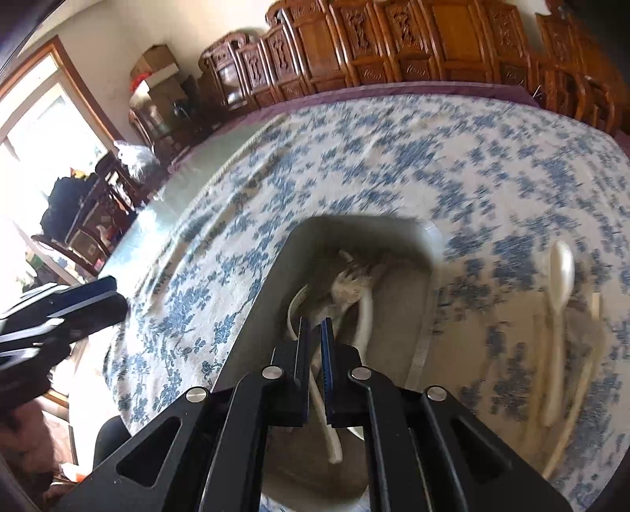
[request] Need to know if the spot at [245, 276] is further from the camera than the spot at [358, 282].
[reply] yep
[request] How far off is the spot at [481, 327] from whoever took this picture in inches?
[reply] about 5.9 inches
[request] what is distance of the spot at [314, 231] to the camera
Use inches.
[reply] about 8.4 inches
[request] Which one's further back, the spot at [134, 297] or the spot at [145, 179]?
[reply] the spot at [145, 179]
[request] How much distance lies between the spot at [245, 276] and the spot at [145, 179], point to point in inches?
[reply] about 66.9 inches
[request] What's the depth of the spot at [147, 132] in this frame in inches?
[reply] about 51.6 inches
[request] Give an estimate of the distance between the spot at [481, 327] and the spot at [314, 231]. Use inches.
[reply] about 6.4 inches
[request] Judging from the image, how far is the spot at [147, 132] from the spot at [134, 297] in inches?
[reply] about 67.0 inches
